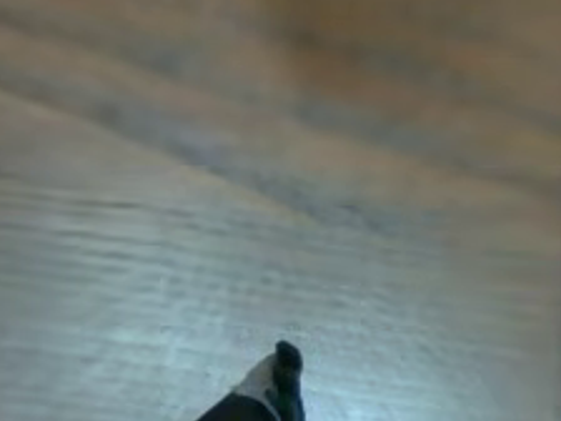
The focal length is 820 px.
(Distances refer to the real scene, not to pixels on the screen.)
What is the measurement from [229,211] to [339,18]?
1.89 inches

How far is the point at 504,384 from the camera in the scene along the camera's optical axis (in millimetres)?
194

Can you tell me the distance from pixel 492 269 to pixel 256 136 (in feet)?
0.201

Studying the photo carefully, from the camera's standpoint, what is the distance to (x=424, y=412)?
0.645 ft

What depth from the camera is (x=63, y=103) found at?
0.181m

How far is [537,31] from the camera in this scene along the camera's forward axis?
17.0 cm

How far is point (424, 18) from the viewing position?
0.171 m

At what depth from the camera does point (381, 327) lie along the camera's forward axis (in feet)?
0.627

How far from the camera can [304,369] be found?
195 mm

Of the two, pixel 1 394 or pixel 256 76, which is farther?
pixel 1 394

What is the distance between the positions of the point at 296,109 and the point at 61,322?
69 mm

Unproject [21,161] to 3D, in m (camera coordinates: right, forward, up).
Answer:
(-0.051, 0.185, 0.011)

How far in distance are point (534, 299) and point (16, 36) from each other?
0.409 ft

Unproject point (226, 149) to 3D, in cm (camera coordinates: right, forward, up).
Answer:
(-1.0, 18.2, 1.3)

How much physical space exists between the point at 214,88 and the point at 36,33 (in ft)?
0.118

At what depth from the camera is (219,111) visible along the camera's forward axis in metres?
0.179

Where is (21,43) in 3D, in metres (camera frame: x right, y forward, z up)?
(-0.050, 0.178, 0.034)

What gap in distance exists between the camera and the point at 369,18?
172mm
